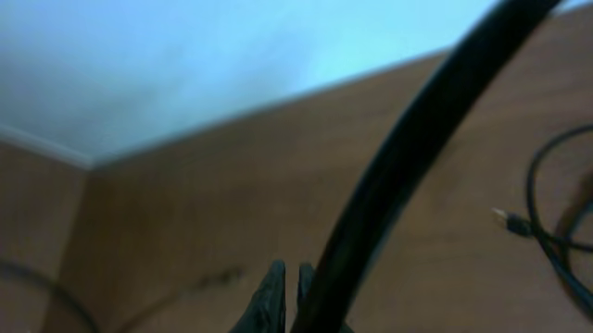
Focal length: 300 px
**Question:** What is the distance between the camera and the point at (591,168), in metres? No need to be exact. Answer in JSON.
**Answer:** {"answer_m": 0.30}

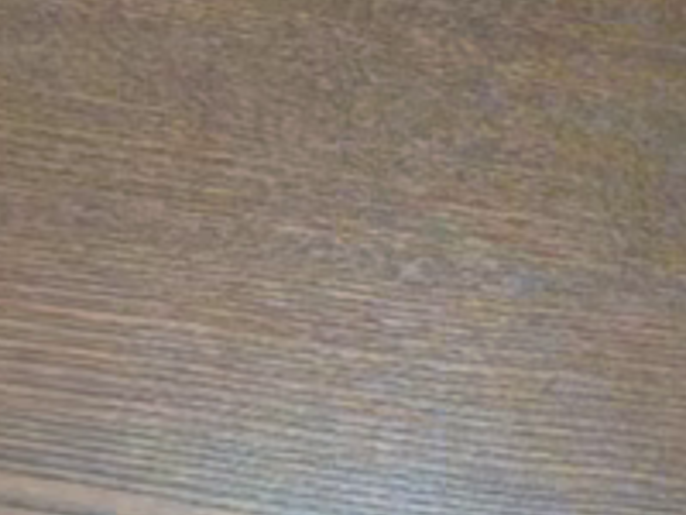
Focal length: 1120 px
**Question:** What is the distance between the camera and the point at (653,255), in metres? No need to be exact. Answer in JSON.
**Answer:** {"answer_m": 0.29}

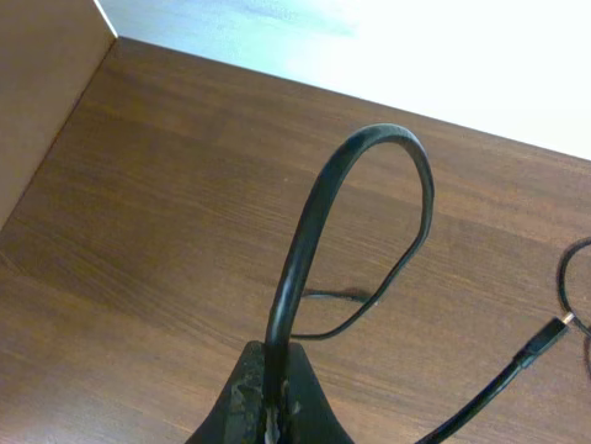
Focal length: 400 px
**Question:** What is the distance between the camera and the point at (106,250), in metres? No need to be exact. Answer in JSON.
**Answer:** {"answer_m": 0.56}

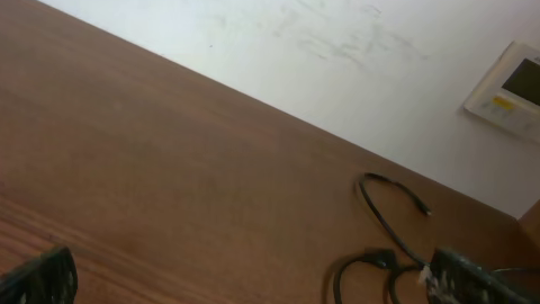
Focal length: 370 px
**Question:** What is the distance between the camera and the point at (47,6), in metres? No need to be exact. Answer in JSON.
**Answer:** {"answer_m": 0.56}

